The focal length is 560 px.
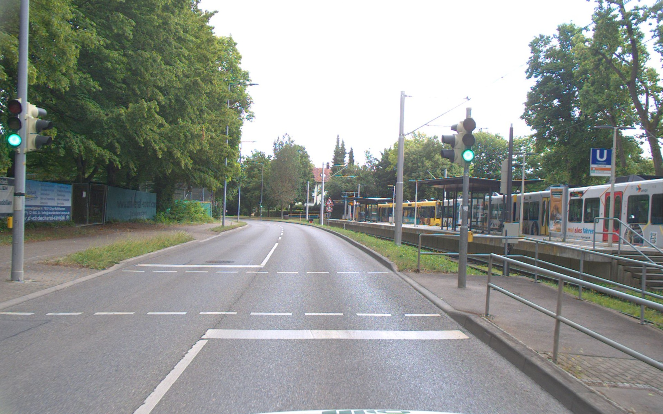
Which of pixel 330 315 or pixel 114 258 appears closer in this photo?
pixel 330 315

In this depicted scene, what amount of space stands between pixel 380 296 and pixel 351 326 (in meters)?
2.77

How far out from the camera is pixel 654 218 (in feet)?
69.7

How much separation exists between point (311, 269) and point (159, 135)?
1068 cm

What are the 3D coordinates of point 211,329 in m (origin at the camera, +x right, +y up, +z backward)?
(-1.60, -1.54, -7.12)

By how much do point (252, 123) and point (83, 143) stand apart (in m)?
27.8

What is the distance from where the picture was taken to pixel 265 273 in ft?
43.7

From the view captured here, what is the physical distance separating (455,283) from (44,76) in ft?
36.1

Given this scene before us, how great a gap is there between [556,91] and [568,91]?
62.4 inches

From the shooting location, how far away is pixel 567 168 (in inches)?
1679

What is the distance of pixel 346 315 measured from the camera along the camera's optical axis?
26.9 feet

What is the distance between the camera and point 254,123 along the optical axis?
46.2 meters

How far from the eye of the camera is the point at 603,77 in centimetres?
3839

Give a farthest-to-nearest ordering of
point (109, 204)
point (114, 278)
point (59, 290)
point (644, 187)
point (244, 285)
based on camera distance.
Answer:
point (109, 204)
point (644, 187)
point (114, 278)
point (244, 285)
point (59, 290)

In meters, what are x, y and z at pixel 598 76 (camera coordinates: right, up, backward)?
(18.07, 8.39, -38.48)

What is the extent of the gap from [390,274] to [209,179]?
20.2 m

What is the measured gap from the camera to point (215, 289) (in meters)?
10.7

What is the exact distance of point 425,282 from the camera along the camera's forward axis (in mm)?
11666

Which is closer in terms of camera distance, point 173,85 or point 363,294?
point 363,294

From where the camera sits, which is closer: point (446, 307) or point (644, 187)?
point (446, 307)

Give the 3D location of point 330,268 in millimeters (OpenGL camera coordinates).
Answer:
(-168, -1610, -14568)

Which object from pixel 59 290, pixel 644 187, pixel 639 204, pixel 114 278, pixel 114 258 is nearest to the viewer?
pixel 59 290

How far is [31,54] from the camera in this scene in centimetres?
1277
